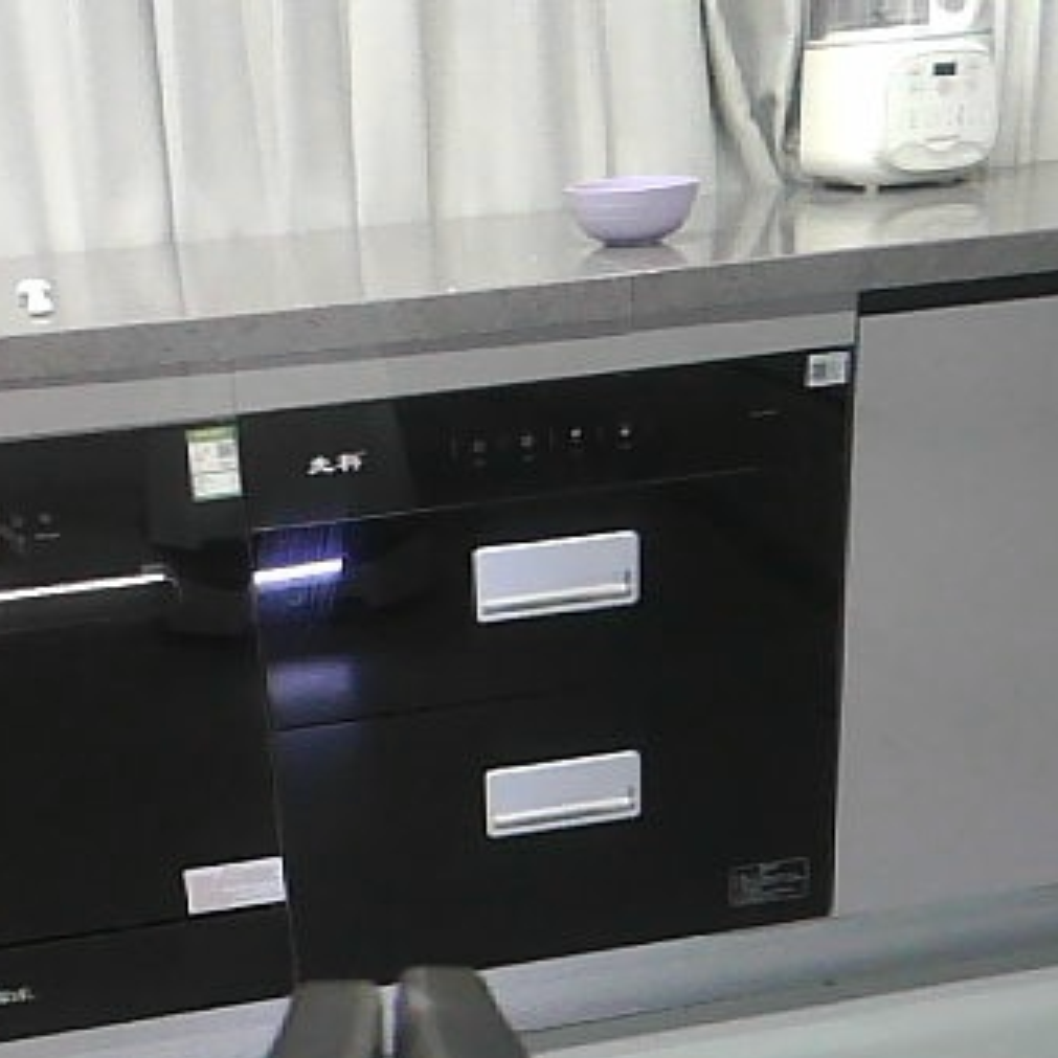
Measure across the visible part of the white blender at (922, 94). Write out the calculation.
Physical size: about 21.9 cm
Opposite edges: (802, 94), (996, 94)
Apparent size = 996 - 802 = 194 px
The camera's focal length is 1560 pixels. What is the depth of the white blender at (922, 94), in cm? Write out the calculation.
Distance from the camera = focal length * physical size / apparent size = 1560 * 21.9 / 194 = 176.1 cm
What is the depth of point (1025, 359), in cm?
149.5
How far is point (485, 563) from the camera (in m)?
1.49
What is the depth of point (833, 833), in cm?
167.6
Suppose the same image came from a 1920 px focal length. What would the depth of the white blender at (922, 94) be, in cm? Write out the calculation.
Distance from the camera = focal length * physical size / apparent size = 1920 * 21.9 / 194 = 216.7 cm
